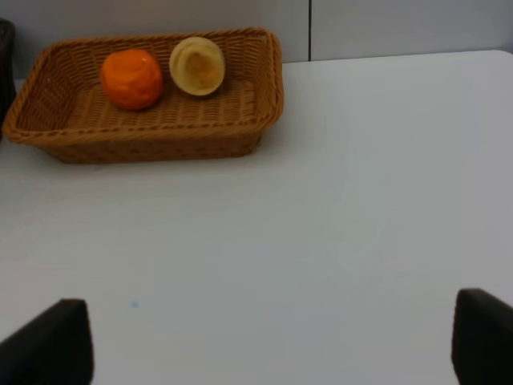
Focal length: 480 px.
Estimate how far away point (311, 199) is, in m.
0.49
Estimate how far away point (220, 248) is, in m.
0.45
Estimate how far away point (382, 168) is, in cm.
51.1
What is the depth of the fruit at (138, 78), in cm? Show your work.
Physical size ≈ 6.9 cm
Edges: (101, 85), (161, 74)
Apparent size = √((161 - 101)² + (85 - 74)²) = 61 px
Distance = focal length · physical size / apparent size = 480 · 6.9 / 61 = 54.3 cm
